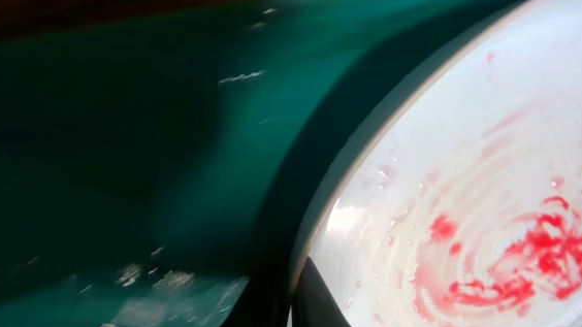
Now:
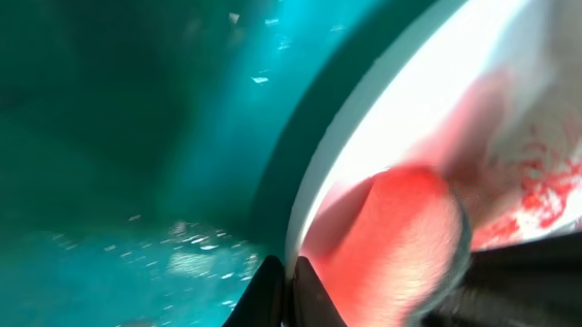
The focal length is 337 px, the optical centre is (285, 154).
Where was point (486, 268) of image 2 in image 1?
out of view
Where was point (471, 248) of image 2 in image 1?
out of view
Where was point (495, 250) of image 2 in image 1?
out of view
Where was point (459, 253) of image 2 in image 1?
out of view
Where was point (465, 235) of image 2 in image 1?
out of view
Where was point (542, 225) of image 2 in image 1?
out of view
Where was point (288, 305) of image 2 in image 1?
on the gripper
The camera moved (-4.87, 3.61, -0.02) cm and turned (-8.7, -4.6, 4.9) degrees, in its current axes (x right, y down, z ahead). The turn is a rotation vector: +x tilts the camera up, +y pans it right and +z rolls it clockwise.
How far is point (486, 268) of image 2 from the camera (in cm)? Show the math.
Match in image 1: out of view, so can't triangulate
Depth by eye ≈ 10.6 cm
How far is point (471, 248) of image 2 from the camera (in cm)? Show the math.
Match in image 1: out of view, so can't triangulate
Depth by eye ≈ 11.3 cm
